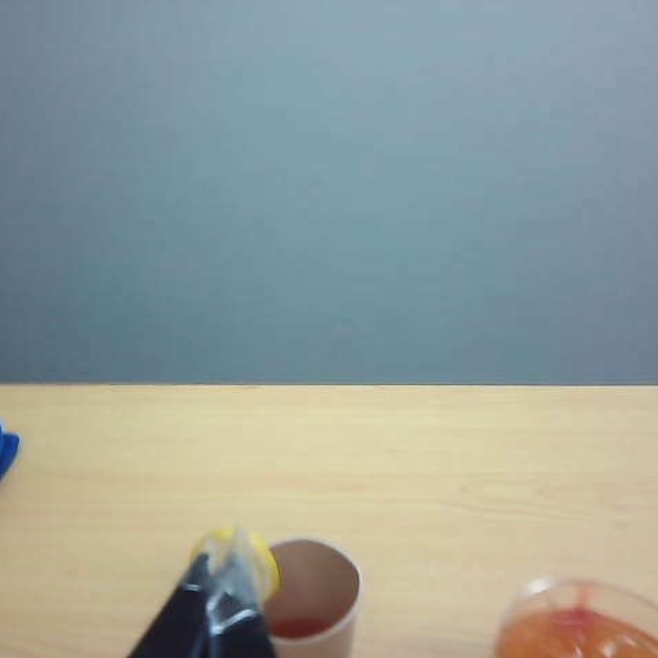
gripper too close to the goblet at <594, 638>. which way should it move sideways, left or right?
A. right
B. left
B
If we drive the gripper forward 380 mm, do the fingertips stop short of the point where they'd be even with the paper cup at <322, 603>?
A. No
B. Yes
A
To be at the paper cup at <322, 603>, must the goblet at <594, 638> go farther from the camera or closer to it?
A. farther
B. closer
A
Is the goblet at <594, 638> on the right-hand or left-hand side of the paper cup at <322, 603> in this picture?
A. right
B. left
A
